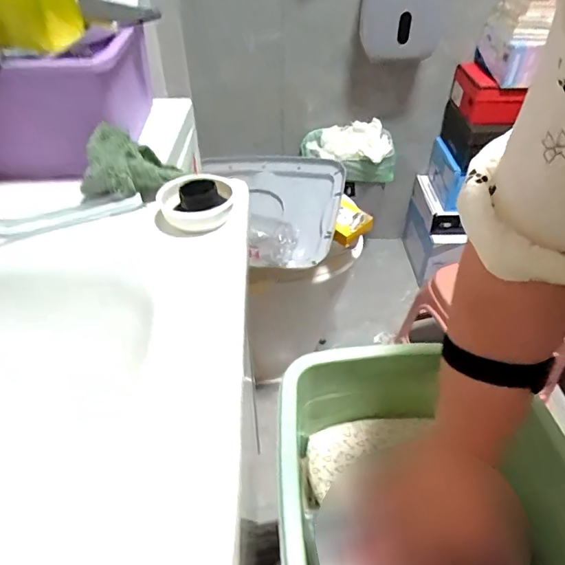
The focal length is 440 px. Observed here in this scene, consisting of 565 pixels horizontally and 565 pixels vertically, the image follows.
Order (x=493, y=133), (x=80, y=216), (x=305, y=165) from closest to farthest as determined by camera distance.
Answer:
(x=80, y=216)
(x=305, y=165)
(x=493, y=133)

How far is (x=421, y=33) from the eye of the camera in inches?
47.29

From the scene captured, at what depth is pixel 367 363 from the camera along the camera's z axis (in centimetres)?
48.6

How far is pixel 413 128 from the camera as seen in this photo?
4.853 ft

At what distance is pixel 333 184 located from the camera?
0.919 meters

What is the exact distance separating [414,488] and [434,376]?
17.3 cm

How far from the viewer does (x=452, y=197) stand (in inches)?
53.54

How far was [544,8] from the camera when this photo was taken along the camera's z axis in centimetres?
114.6

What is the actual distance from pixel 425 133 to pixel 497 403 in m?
1.362

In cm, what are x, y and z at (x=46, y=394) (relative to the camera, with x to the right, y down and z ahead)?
(-23.2, 11.0, 43.1)

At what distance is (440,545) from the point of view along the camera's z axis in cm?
34.2

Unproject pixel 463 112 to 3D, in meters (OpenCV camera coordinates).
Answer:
(0.539, -0.506, 1.304)

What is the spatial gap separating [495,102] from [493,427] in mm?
1198

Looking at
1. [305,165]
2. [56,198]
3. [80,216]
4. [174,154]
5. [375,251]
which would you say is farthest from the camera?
[375,251]

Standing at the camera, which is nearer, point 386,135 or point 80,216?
point 80,216

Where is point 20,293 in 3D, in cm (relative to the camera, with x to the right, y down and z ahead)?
(-23.6, 1.0, 39.5)

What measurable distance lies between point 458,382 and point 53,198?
1.391 feet

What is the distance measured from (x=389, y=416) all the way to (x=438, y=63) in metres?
1.158

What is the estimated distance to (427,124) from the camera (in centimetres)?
149.5

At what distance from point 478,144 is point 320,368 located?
118.1cm

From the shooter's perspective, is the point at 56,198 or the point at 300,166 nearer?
the point at 56,198

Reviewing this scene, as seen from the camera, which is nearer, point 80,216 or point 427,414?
point 80,216

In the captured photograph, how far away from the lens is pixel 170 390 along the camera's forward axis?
0.450m
